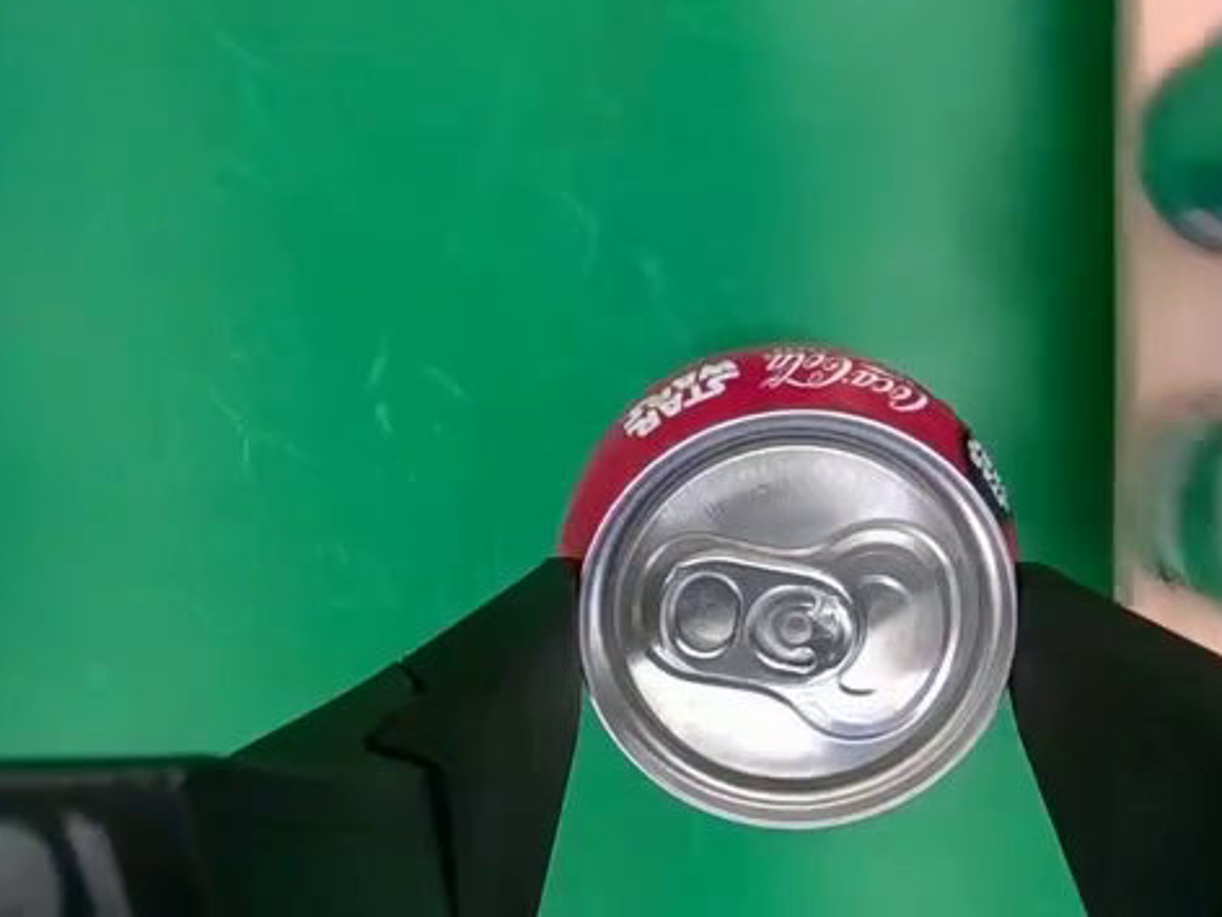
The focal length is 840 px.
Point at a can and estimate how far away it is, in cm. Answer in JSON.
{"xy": [790, 542], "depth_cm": 10.3}
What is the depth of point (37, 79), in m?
0.274
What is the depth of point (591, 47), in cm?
26.1
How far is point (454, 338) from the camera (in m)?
0.265
